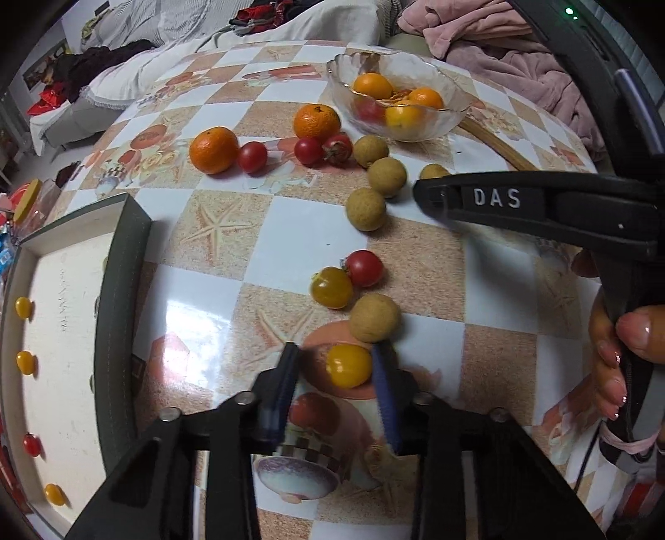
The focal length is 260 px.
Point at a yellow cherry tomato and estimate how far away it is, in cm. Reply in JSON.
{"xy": [348, 366], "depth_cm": 11.2}
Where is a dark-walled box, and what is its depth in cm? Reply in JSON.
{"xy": [121, 311], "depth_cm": 11.5}
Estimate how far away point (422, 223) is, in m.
0.160
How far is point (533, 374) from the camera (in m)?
0.126
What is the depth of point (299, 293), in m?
0.140
